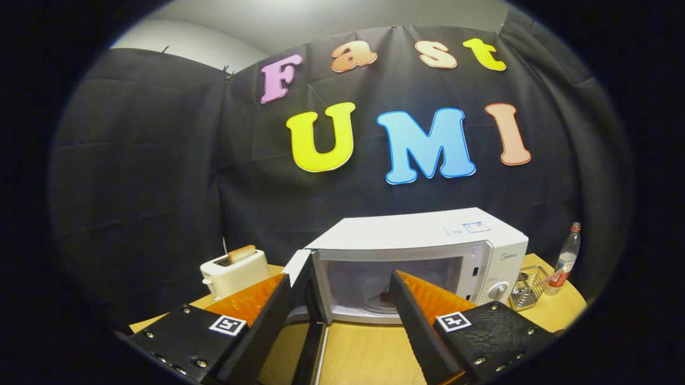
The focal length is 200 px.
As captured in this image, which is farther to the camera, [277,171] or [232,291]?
[277,171]

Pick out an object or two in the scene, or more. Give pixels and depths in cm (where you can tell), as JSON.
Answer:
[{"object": "small wire basket", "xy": [527, 287]}, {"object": "wooden table", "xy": [365, 360]}, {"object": "clear plastic bottle", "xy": [565, 261]}, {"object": "pale toaster", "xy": [234, 273], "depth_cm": 43.1}]

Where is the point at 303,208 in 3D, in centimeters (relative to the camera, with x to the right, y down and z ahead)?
(-16.4, 7.8, 81.7)

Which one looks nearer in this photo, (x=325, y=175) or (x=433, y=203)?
(x=433, y=203)

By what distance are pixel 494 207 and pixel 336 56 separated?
3.470ft

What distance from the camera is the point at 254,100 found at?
895mm

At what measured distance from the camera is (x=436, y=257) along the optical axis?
0.270m

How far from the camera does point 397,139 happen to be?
70.6 centimetres

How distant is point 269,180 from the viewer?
851mm

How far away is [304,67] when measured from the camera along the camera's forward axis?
2.720 ft

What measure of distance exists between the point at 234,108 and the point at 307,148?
553 mm

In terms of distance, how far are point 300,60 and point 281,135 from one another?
53.1 centimetres

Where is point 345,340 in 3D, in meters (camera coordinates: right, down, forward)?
(0.008, 0.357, 0.307)

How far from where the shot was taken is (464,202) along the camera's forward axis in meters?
0.637

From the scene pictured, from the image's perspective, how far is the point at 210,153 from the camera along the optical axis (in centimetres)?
86.0

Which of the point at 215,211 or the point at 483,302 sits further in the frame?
the point at 215,211

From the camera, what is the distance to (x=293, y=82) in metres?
0.848

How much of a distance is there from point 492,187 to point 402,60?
723mm
